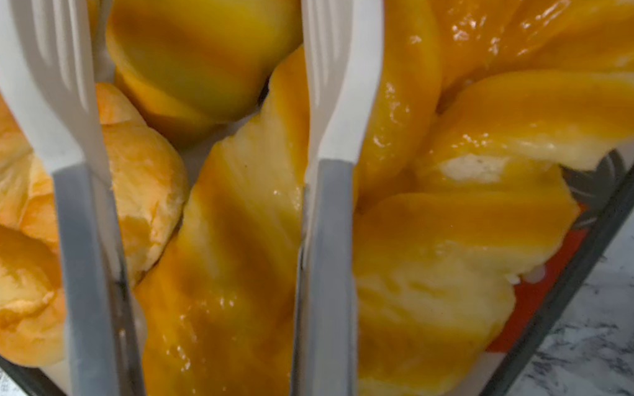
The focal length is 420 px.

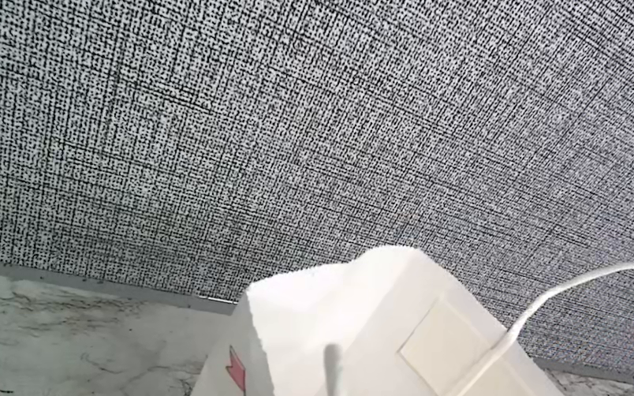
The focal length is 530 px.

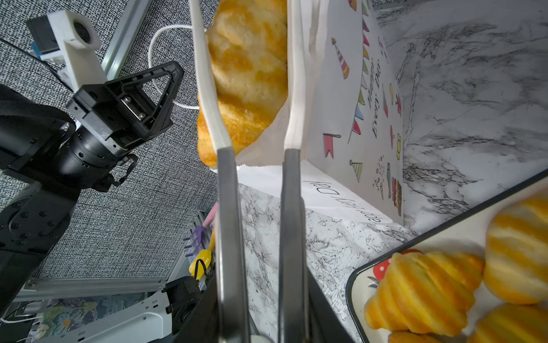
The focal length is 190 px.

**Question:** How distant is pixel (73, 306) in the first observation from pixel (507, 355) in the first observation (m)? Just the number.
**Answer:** 0.128

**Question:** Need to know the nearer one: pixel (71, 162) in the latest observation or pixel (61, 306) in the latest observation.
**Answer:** pixel (71, 162) in the latest observation

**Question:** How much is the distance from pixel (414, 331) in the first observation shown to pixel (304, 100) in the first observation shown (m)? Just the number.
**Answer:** 0.066

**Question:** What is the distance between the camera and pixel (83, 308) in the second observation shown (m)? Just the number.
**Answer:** 0.471

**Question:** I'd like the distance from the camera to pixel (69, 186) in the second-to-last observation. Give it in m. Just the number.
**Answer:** 0.473

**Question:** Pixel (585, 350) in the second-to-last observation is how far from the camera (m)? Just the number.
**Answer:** 0.722

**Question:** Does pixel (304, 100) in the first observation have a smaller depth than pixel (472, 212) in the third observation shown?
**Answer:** Yes.

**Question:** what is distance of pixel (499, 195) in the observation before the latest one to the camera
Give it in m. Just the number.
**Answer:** 0.559

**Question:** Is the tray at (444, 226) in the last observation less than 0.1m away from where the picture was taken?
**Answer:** No.

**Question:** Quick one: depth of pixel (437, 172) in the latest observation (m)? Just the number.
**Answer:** 0.281

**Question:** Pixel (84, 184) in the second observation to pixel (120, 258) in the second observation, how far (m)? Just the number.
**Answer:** 0.078

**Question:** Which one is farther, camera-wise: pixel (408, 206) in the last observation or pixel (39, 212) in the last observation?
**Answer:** pixel (408, 206) in the last observation

